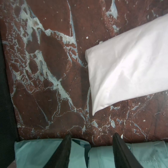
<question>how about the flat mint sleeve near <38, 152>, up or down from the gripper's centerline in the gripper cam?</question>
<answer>down</answer>
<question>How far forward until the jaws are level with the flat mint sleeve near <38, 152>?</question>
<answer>0.05 m</answer>
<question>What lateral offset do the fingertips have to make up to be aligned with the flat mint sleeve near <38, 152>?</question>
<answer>0.11 m to the left</answer>
